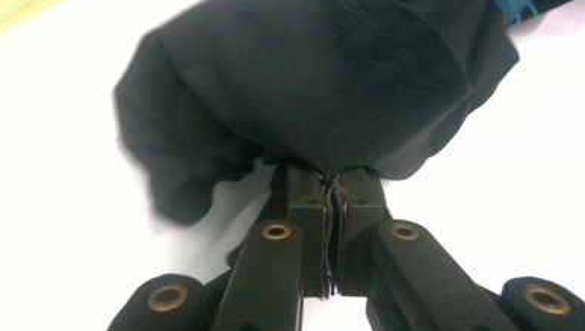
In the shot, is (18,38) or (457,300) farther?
(18,38)

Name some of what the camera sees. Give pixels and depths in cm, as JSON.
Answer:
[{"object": "cloth", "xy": [310, 79], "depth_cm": 10.2}]

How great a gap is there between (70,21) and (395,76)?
0.948 ft

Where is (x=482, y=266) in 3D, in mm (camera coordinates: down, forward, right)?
(54, 174, 101)

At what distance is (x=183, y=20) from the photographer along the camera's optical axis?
10.4 centimetres

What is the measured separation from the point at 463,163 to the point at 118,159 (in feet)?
0.705

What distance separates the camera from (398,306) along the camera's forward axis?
2.53 inches

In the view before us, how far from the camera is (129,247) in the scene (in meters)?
0.179

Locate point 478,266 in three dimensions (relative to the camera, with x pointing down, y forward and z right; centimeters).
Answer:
(5.4, 17.4, 9.9)

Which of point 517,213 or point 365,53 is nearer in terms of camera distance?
point 365,53

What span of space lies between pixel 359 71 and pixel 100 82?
213mm

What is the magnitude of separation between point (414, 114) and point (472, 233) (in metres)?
0.115

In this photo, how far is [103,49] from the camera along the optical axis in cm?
25.5

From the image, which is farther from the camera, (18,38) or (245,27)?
(18,38)

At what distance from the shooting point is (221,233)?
18.2cm

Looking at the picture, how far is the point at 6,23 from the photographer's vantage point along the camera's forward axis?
11.96 inches

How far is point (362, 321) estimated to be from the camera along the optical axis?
161mm

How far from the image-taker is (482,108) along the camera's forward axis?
223mm
